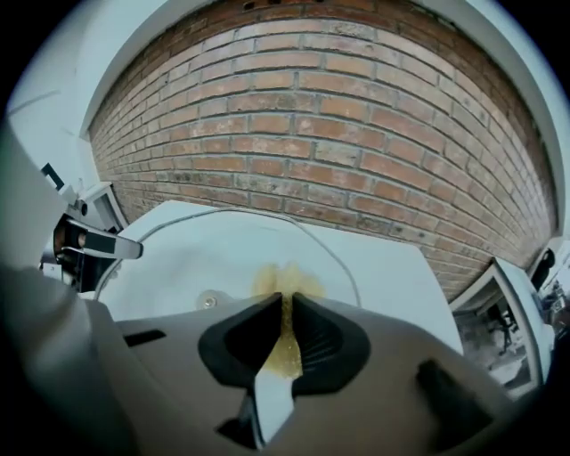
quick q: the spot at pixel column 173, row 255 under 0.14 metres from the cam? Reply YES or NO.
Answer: NO.
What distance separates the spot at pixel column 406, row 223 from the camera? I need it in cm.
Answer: The spot at pixel column 406, row 223 lies at roughly 36.8 centimetres from the camera.
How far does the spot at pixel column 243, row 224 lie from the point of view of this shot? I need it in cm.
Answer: The range from the camera to the spot at pixel column 243, row 224 is 31.1 centimetres.
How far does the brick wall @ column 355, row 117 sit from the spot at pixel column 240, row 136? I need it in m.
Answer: The vector from the spot at pixel column 240, row 136 to the brick wall @ column 355, row 117 has a length of 0.317 metres.
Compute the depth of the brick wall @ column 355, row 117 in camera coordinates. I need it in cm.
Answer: From the lens, the brick wall @ column 355, row 117 is about 25.0 centimetres away.
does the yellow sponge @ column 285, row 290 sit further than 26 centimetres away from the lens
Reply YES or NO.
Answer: NO.
